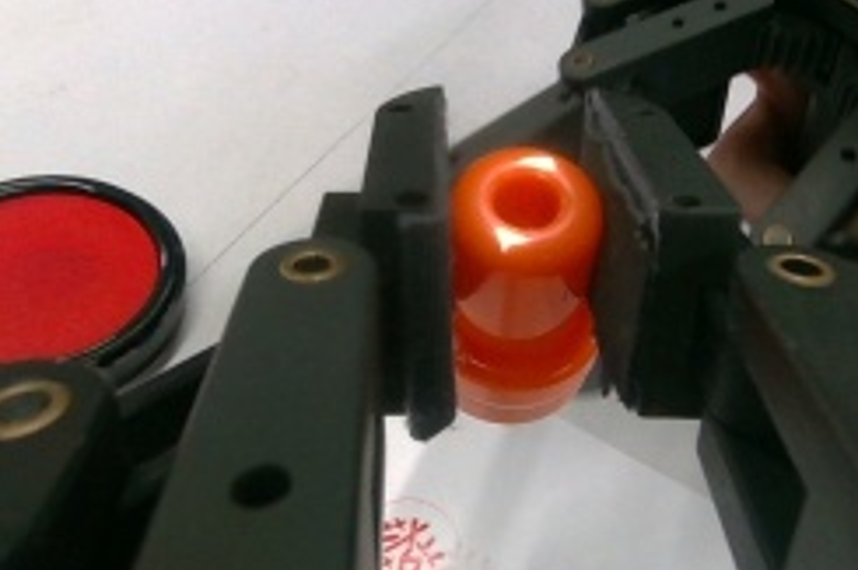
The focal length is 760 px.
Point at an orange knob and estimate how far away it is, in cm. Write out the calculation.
Pixel: (527, 201)
Opposite edges: (527, 148), (527, 421)
Size in the image = 421 - 148 = 273 px
True size: about 3.8 cm
Distance from the camera = focal length * true size / size in the image = 760 * 3.8 / 273 = 10.6 cm
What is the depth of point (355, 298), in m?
0.069
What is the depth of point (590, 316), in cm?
10.0
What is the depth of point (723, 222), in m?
0.079
